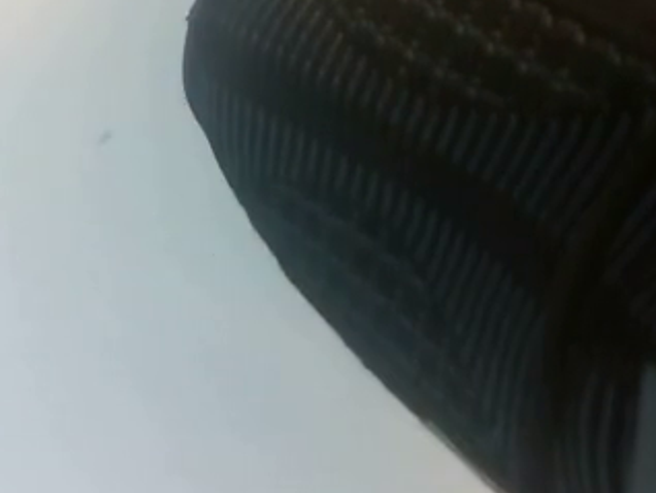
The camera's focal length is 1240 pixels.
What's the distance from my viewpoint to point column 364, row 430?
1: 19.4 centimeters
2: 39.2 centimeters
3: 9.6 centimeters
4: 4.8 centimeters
2
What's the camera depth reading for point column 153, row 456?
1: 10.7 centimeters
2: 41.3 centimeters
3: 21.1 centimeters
2
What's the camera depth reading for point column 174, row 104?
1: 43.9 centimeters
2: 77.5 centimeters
1
